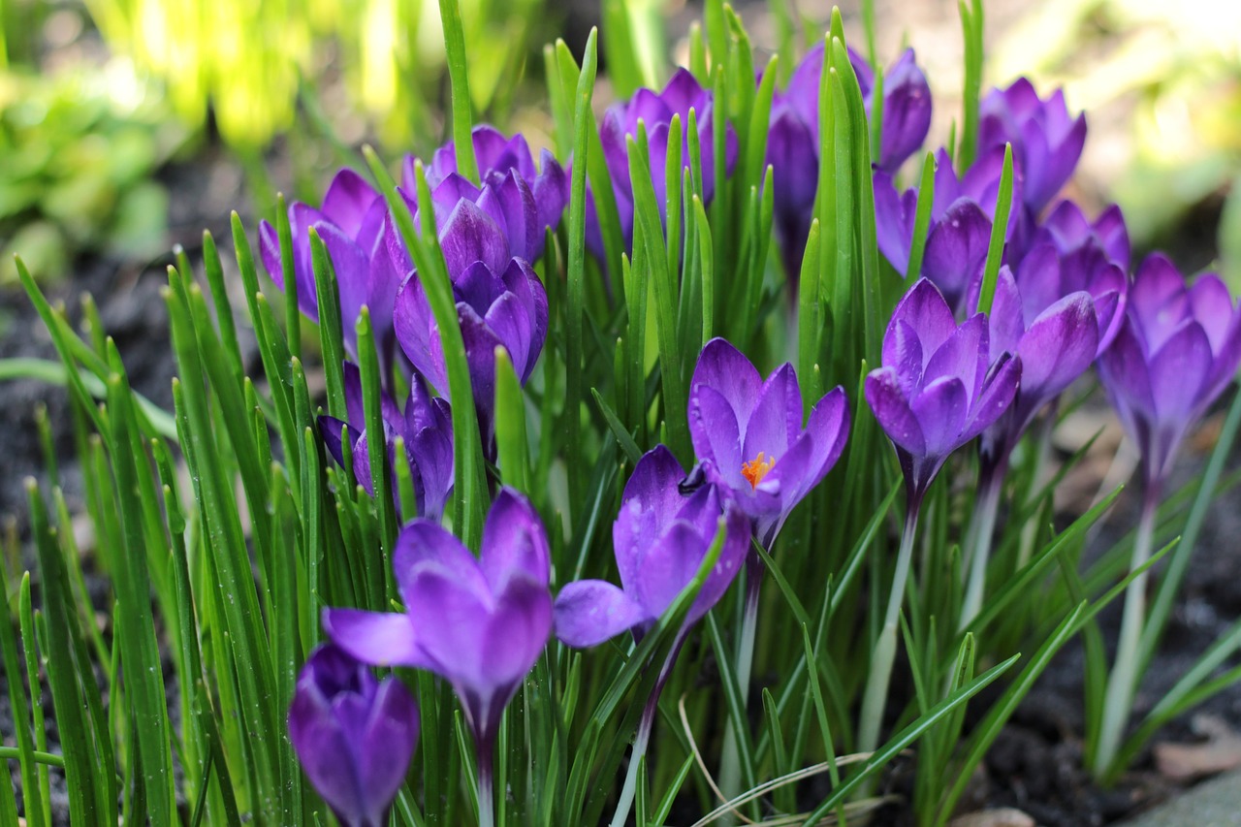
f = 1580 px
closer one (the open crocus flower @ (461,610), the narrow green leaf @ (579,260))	open crocus flower
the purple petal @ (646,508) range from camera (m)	0.322
